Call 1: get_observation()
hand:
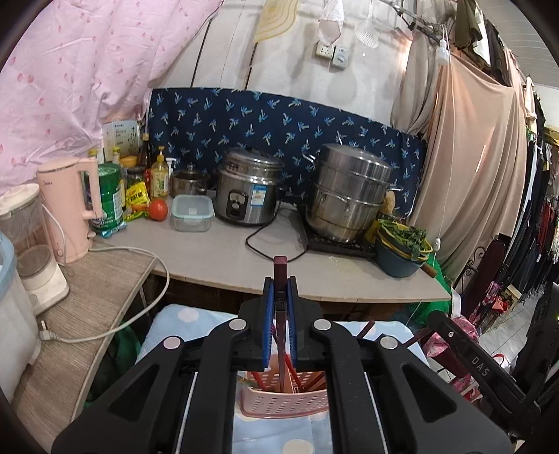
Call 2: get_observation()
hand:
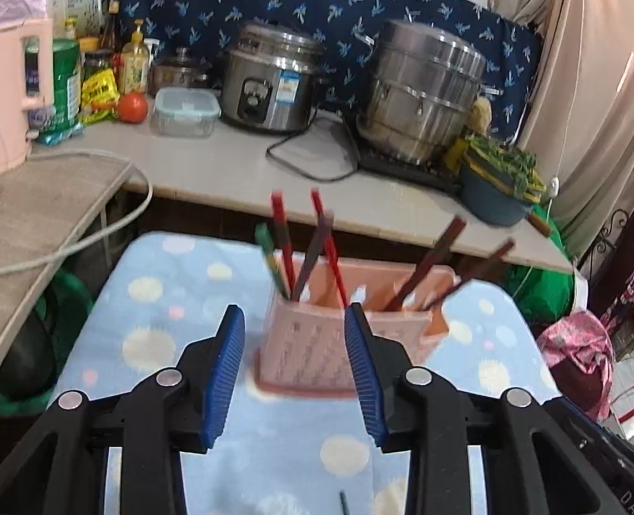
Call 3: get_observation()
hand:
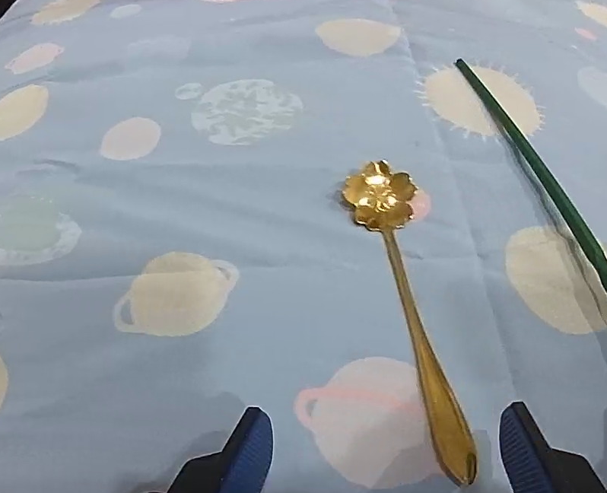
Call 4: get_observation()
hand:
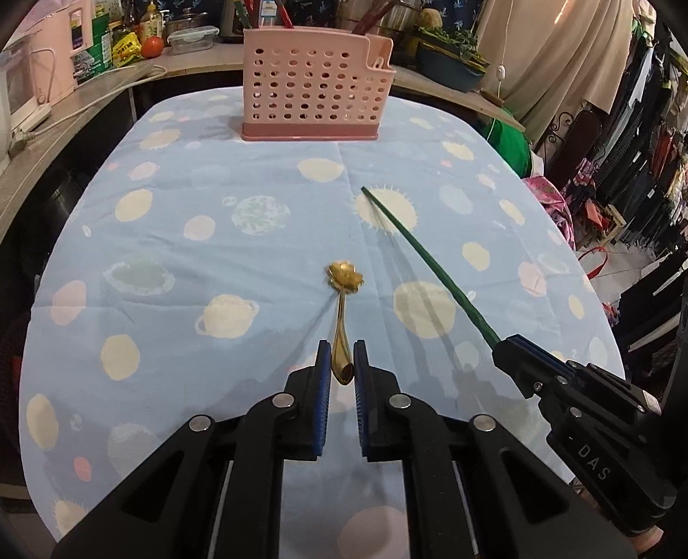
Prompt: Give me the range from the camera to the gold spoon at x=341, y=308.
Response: 19.3cm

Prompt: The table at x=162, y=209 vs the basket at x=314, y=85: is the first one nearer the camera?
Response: Yes

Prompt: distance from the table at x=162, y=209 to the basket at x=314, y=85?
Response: 21.1cm

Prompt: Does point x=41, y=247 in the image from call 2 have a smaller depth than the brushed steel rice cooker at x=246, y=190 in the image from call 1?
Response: Yes

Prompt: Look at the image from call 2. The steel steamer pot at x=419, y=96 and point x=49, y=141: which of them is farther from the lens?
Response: The steel steamer pot at x=419, y=96

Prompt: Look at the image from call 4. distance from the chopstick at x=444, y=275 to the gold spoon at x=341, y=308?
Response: 9.1cm

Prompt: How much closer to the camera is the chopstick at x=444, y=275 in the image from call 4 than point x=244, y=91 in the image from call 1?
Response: 58.8cm

